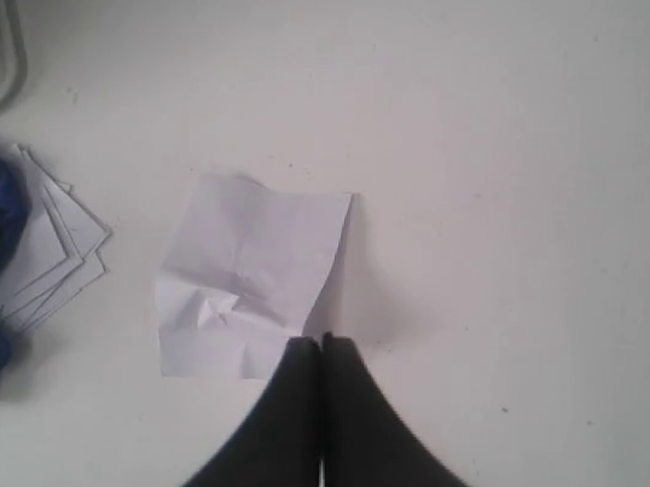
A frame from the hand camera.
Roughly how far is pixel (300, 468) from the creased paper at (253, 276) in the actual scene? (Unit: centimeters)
30.0 centimeters

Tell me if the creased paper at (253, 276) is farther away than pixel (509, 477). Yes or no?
yes

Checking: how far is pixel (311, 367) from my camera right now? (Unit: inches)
4.0 inches

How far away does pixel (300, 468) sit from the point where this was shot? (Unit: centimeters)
7.4 centimeters

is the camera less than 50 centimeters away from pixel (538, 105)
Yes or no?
yes

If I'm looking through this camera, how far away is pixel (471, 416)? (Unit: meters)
0.331 meters

